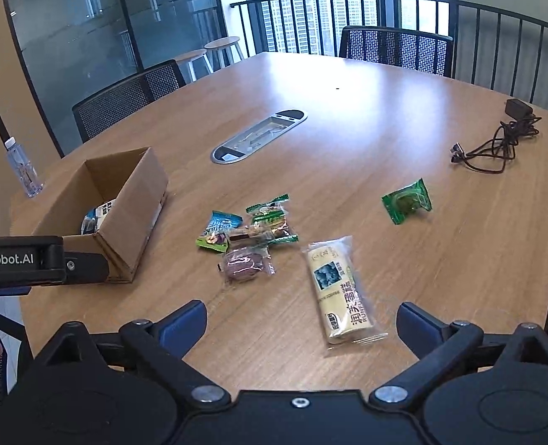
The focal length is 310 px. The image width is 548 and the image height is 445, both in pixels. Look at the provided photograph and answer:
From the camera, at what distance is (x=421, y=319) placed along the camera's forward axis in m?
0.101

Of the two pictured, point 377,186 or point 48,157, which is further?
point 48,157

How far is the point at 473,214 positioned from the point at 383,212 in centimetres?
13.4

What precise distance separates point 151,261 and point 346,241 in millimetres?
268

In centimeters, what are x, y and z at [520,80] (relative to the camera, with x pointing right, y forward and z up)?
(121.0, 107.7, 73.0)

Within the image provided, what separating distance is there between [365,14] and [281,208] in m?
1.773

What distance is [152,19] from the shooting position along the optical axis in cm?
186.6

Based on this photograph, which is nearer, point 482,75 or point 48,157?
point 482,75

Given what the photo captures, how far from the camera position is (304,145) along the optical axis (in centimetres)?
57.0

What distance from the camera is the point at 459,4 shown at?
1087mm

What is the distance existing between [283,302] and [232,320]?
60mm

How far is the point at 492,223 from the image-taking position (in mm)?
358

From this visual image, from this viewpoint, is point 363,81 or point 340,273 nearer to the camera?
point 340,273

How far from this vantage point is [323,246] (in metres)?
0.358

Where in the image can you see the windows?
[317, 16]

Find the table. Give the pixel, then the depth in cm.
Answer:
(376, 120), 60.7 cm

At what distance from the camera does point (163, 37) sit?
2.011 metres

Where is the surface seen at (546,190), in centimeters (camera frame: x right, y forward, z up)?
(45.7, 37.9, 5.9)

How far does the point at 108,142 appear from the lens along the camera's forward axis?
31.31 inches

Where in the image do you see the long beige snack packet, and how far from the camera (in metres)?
(340, 290), 0.303 metres
